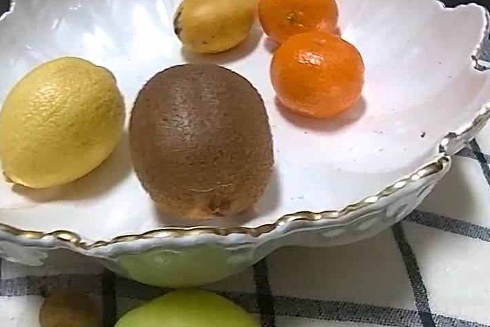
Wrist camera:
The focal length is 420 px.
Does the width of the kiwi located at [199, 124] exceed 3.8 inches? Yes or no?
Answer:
No
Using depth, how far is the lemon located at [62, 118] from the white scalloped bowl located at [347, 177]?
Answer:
Around 4.7 inches, point to point.
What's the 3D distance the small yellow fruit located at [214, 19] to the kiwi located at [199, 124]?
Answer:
Somewhere around 4.6 inches.
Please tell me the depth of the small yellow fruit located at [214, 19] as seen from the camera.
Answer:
It's roughly 8.7 inches from the lens.
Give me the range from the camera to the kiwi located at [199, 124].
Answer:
It's about 5.5 inches away.
